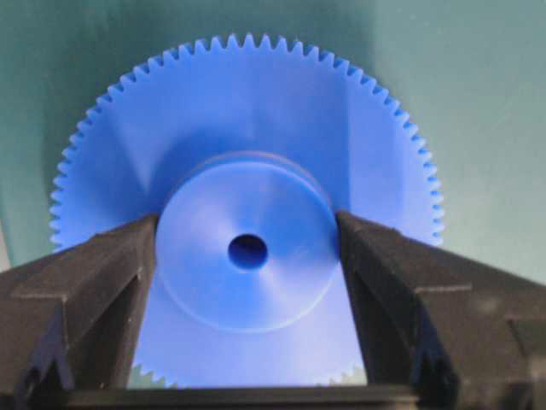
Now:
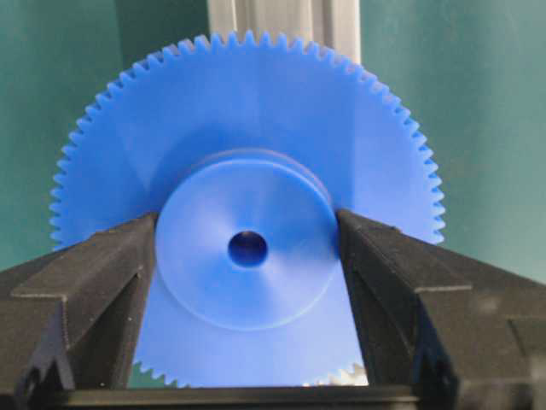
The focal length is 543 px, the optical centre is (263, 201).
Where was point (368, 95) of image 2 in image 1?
moved
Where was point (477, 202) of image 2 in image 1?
out of view
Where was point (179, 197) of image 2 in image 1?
moved
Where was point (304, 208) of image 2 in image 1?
moved
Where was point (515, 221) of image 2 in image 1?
out of view
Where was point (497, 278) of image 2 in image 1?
on the gripper
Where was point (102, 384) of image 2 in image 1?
on the gripper
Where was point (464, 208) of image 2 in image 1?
out of view
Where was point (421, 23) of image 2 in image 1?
out of view
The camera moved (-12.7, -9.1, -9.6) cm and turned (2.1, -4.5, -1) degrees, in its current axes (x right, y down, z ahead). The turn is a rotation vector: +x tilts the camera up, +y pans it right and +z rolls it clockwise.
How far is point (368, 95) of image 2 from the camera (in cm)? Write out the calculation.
In image 1: it moved, so can't triangulate
Estimated depth ≈ 15.5 cm
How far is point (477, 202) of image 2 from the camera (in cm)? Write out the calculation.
In image 1: out of view, so can't triangulate
Estimated depth ≈ 25.1 cm
